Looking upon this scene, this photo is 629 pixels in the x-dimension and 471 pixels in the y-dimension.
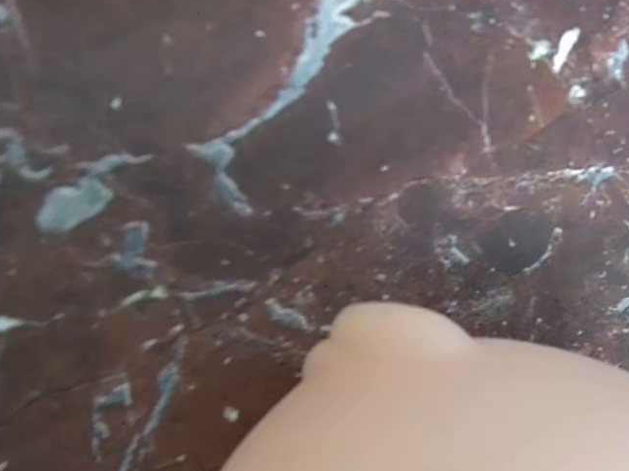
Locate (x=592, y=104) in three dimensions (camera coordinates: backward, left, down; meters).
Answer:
(-0.170, -0.075, -0.033)

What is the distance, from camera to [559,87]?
16.8 cm

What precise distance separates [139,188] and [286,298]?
0.113ft

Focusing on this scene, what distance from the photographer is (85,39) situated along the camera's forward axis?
141mm

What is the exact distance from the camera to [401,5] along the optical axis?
0.515ft

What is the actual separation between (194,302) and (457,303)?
0.061 meters

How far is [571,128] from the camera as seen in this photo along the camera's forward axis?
169mm

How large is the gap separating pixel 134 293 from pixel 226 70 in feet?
0.150

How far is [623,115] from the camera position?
173mm

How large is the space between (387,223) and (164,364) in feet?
0.183

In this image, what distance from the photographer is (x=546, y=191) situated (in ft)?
0.548

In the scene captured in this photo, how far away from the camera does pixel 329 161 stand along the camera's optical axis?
0.152 metres

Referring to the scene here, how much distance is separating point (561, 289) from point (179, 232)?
96 millimetres

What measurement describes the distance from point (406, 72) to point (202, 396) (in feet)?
0.267

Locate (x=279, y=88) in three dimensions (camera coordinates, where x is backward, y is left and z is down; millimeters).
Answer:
(-150, 5, -28)

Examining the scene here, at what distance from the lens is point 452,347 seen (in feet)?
0.302

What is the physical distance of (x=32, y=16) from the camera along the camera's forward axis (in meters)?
0.139

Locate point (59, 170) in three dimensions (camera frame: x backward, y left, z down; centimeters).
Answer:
(-14.0, 4.4, -1.0)
